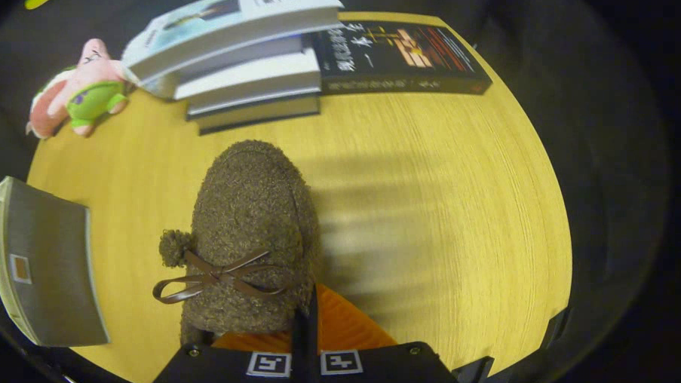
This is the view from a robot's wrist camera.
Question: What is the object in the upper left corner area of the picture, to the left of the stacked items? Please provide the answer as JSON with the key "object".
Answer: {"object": "pink and green plush toy"}

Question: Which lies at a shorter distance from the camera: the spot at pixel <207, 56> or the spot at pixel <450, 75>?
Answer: spot at pixel <207, 56>

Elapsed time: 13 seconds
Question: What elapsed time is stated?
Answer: The stated elapsed time is 13 seconds.

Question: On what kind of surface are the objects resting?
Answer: The objects are resting on a light, yellowish wooden tabletop.

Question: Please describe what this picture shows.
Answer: The picture shows a wide-angle view of a light wooden surface holding a brown fuzzy object with a ribbon bow, several books, a pink and green plush toy, and a grey object at the left, with parts of a gripper at the bottom edge.

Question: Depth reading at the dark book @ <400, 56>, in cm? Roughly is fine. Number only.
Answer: 30

